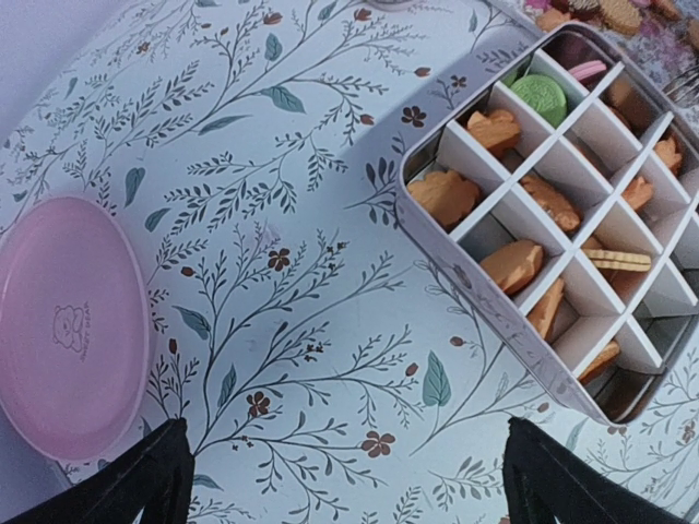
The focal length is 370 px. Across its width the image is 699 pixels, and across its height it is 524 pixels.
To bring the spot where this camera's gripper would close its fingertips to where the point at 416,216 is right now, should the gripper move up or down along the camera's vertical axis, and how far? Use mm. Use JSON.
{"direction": "up", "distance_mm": 70}

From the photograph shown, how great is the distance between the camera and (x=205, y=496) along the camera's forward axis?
20.3cm

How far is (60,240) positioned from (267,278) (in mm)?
179

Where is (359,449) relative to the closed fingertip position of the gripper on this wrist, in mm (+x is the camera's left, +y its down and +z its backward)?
(-8, 62, -107)

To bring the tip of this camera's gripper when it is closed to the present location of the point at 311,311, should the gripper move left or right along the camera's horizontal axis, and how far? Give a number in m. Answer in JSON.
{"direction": "left", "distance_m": 0.020}

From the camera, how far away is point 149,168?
0.809 ft

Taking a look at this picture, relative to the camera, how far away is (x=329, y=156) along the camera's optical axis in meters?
0.233

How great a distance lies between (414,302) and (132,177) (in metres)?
0.222

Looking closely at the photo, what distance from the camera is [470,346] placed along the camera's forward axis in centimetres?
20.5

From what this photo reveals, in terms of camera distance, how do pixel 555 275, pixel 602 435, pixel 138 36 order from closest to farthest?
pixel 555 275 → pixel 602 435 → pixel 138 36

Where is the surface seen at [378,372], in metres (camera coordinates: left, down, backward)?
(-0.019, 0.067, -0.207)

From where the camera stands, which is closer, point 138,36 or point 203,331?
point 203,331

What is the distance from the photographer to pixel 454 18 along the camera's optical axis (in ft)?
0.802

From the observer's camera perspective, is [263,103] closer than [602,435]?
No

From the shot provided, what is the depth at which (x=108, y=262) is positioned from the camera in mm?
229

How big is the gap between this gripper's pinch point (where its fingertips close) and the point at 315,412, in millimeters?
121

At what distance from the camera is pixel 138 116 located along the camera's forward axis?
0.257 meters

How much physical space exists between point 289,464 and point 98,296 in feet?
0.580

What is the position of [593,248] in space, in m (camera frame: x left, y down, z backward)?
(-0.150, -0.005, -0.192)

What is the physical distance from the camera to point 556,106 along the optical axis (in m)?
0.184

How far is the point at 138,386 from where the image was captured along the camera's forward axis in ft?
0.644

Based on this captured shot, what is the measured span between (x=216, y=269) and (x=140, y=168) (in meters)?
0.107

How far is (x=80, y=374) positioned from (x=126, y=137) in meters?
0.190

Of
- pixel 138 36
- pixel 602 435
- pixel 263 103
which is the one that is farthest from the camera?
pixel 138 36

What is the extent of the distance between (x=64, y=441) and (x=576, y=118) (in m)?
0.406

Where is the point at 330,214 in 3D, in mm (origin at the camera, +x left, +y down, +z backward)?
(10, -26, -226)

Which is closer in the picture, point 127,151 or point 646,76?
point 646,76
